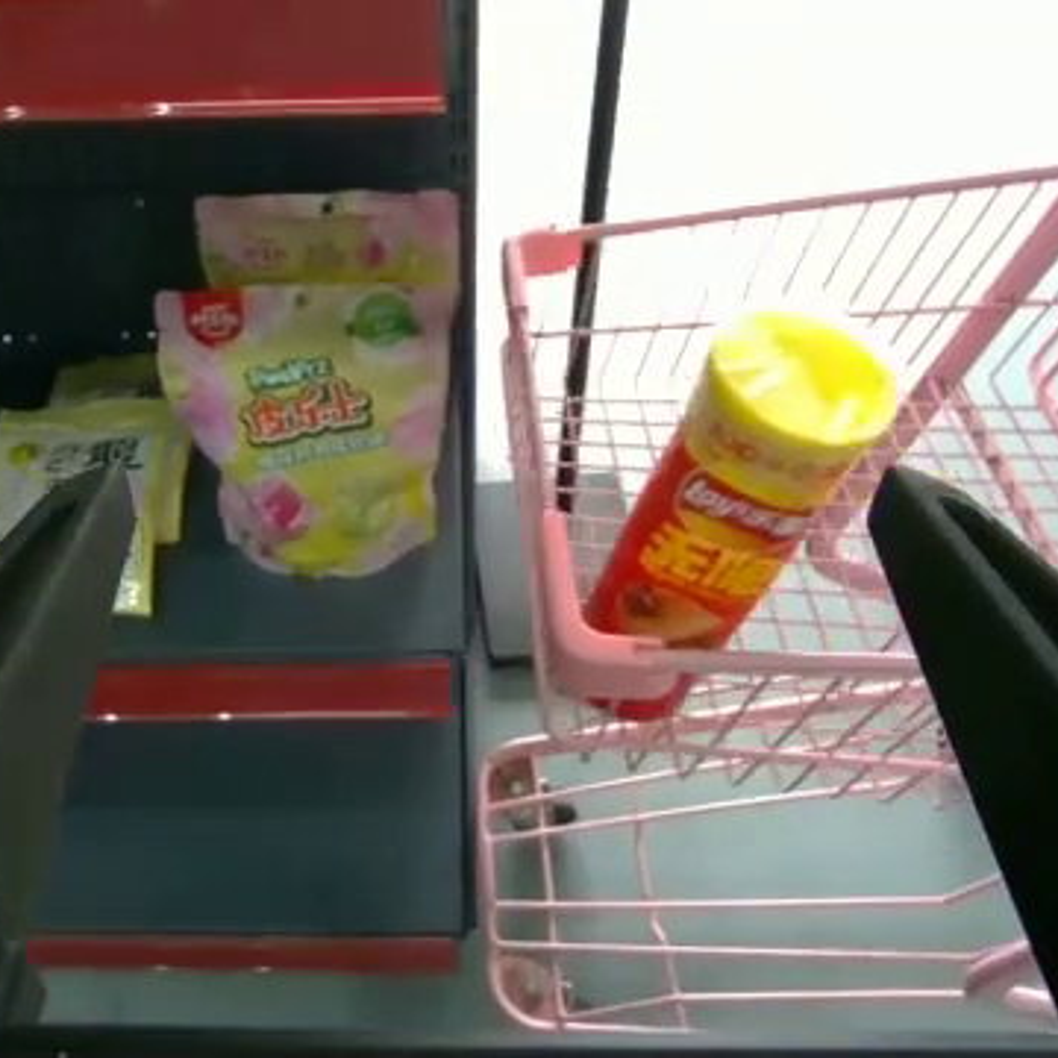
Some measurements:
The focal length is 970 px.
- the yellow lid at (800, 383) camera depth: 0.329 meters
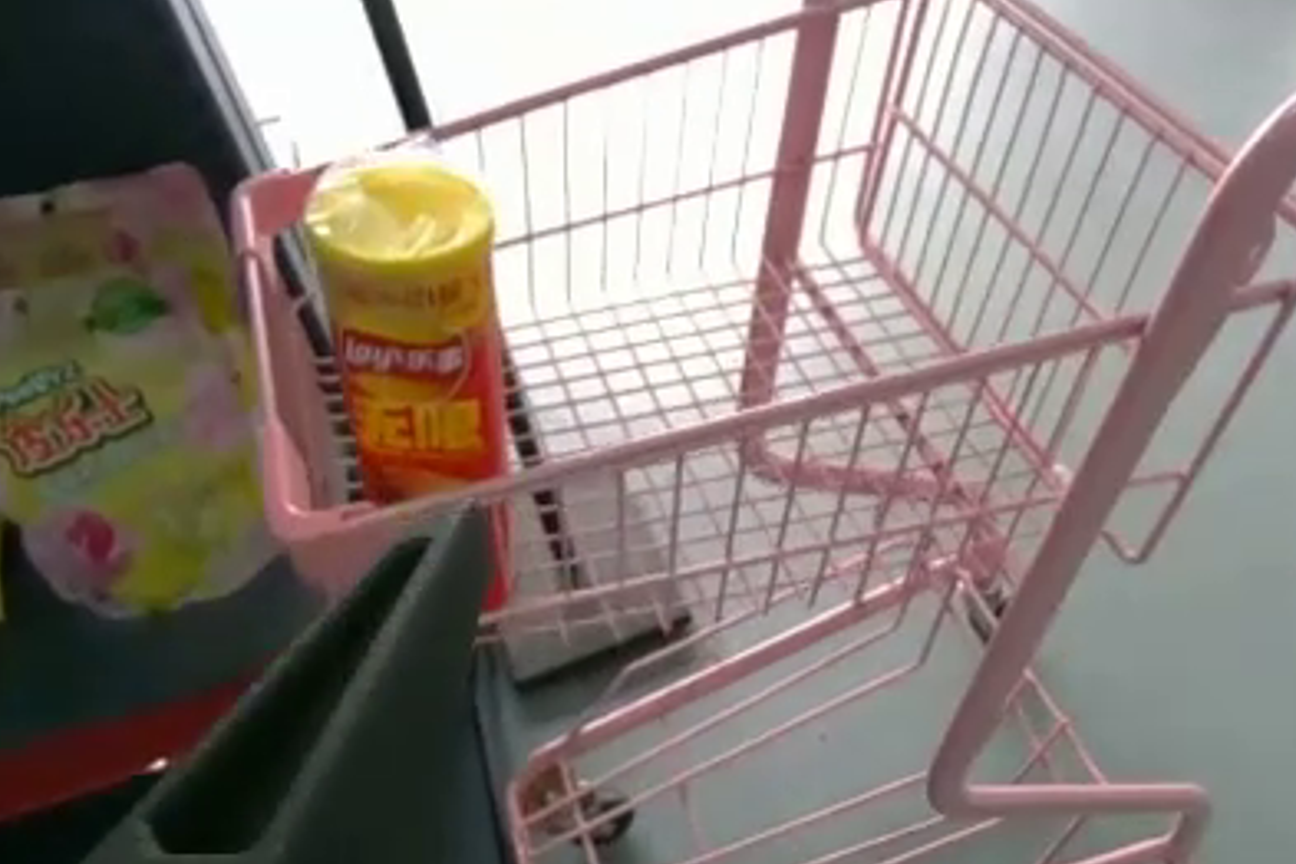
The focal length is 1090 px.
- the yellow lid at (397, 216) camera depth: 0.398 meters
